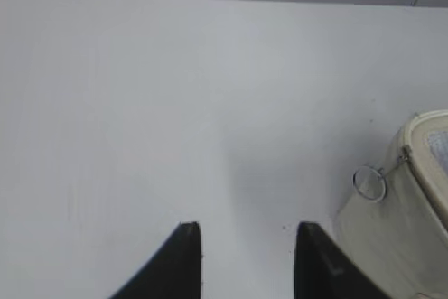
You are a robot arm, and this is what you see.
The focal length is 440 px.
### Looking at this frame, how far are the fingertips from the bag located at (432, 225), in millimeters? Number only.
216

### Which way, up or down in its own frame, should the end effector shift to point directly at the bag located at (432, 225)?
down

